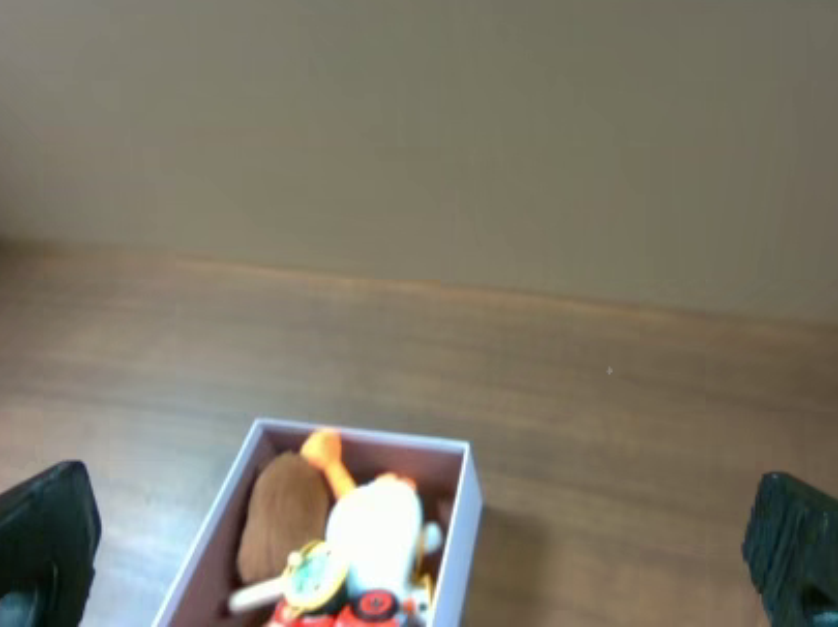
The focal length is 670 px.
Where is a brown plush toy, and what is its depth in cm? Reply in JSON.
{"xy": [290, 495], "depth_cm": 51.3}
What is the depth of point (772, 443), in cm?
58.0
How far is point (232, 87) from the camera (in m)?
0.712
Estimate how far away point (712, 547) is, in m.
0.522
